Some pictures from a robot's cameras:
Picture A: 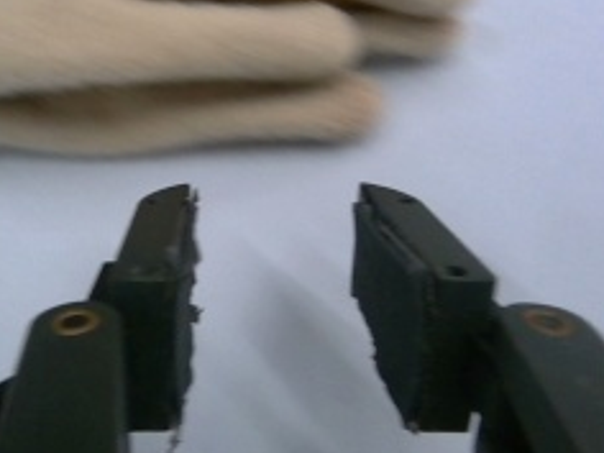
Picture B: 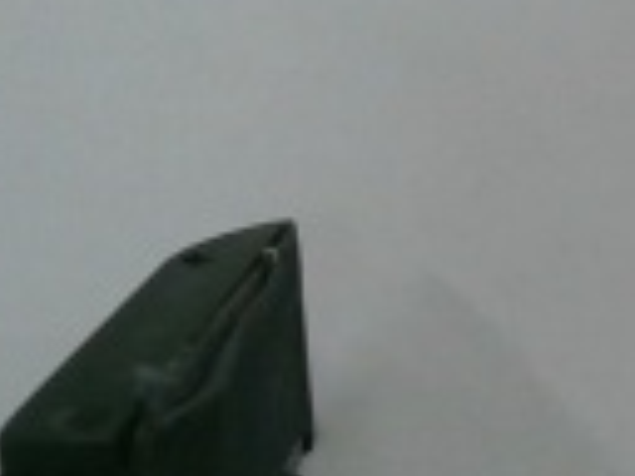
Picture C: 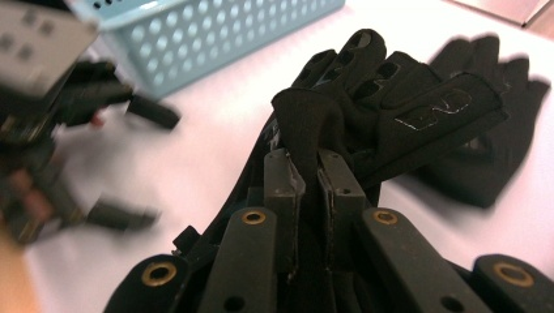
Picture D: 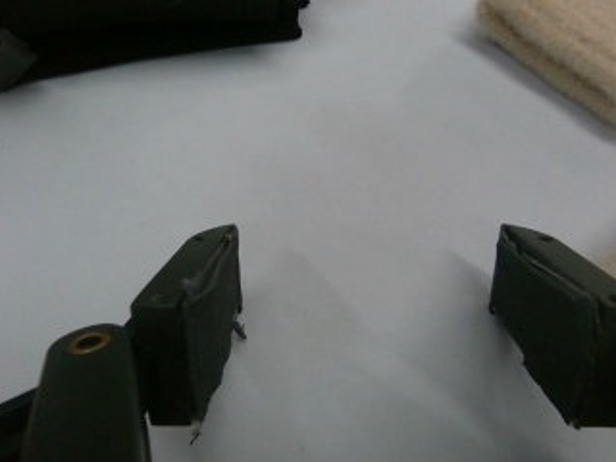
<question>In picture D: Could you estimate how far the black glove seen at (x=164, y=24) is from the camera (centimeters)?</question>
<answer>Close to 16.3 centimetres.</answer>
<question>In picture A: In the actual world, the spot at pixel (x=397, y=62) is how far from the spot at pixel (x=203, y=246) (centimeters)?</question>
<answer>Close to 8.6 centimetres.</answer>
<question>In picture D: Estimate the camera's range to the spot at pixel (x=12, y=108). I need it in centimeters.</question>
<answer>The camera is 15.0 centimetres from the spot at pixel (x=12, y=108).</answer>
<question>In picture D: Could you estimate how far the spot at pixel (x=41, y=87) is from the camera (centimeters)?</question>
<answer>About 15.5 centimetres from the camera.</answer>
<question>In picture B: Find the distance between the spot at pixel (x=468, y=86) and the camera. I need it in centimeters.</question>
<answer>About 12.6 centimetres from the camera.</answer>
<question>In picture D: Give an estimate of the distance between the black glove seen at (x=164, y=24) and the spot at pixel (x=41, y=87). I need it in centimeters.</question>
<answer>Looks like 5.0 centimetres.</answer>
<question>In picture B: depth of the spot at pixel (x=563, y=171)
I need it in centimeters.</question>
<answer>The spot at pixel (x=563, y=171) sits about 11.8 centimetres away.</answer>
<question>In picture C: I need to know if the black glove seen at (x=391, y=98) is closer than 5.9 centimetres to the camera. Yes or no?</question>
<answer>no</answer>
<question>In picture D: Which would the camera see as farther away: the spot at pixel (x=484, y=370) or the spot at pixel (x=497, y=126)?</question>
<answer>The spot at pixel (x=497, y=126) is further away.</answer>
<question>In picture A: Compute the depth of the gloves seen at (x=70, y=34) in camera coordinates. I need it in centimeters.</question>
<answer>About 12.7 centimetres from the camera.</answer>
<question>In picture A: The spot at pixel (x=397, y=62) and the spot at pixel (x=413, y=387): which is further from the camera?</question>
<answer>The spot at pixel (x=397, y=62).</answer>
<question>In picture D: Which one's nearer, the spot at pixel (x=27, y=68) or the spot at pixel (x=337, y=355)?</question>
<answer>That would be the spot at pixel (x=337, y=355).</answer>
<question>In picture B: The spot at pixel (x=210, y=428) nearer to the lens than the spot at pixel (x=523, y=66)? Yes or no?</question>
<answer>yes</answer>
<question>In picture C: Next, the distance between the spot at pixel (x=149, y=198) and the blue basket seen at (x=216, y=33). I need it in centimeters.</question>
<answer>I'd say 16.5 centimetres.</answer>
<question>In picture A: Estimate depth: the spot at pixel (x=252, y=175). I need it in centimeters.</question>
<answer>About 15.2 centimetres from the camera.</answer>
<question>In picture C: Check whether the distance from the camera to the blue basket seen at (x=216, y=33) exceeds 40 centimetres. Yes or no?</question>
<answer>no</answer>
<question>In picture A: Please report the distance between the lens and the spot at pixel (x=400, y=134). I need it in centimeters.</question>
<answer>16.2 centimetres, roughly.</answer>
